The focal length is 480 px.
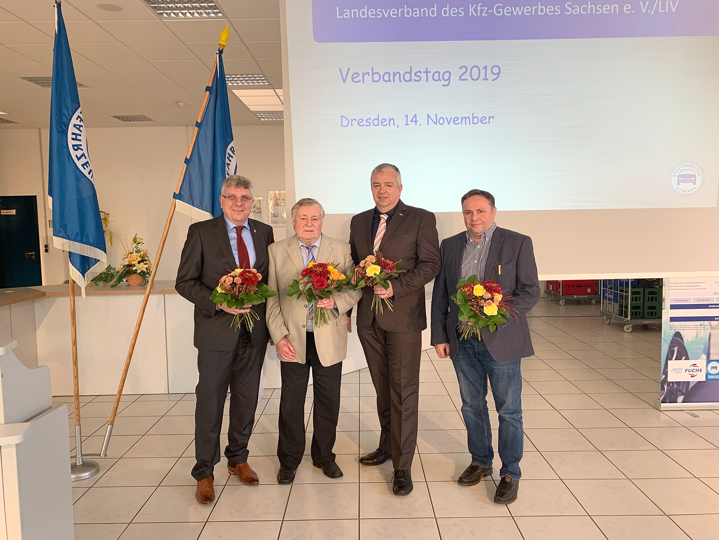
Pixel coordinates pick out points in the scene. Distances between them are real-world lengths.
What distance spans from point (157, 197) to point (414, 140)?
790 cm

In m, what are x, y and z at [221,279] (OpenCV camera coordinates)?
(-0.72, 0.05, 2.54)

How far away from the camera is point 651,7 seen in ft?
11.4

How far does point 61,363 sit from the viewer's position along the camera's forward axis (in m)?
4.70

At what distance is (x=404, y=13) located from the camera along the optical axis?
3.48 m

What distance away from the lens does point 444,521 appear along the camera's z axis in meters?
2.58

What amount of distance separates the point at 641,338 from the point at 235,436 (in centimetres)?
614

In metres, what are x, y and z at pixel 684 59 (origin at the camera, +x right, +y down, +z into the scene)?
(2.37, -1.53, 3.51)

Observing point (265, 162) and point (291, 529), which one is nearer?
point (291, 529)

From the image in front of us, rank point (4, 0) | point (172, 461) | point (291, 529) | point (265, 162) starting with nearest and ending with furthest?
point (291, 529) < point (172, 461) < point (4, 0) < point (265, 162)

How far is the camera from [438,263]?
2859 mm

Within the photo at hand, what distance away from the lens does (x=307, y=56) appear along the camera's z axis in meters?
3.50

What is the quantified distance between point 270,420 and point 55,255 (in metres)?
8.22

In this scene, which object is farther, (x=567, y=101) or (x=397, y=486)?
(x=567, y=101)

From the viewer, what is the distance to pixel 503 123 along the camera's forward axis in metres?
3.53

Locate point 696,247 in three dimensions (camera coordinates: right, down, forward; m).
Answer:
(2.57, -0.17, 3.69)

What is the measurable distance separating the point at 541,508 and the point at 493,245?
4.90 ft

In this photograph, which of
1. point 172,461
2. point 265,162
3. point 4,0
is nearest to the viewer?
point 172,461

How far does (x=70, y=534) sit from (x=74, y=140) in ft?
8.05

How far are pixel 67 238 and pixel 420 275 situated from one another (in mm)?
2345

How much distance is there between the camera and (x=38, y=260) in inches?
394

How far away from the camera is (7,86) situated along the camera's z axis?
707 cm

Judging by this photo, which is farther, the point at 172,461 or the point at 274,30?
the point at 274,30
